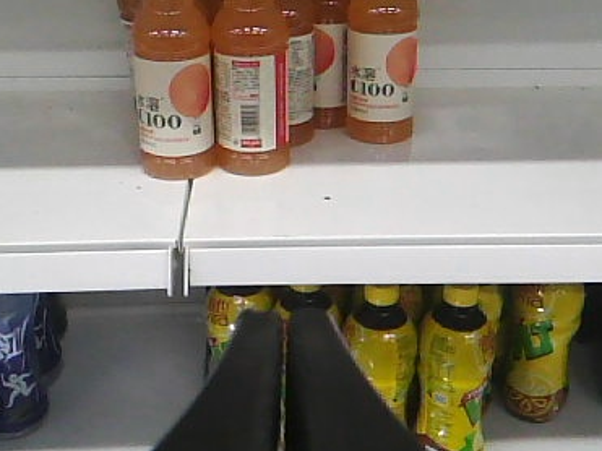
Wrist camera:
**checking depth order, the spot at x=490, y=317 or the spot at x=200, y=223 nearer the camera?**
spot at x=200, y=223

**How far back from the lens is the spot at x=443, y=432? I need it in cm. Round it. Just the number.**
75

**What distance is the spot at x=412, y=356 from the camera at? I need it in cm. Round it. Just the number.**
73

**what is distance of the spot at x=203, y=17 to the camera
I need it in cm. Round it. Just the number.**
63

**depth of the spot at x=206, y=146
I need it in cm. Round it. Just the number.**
67

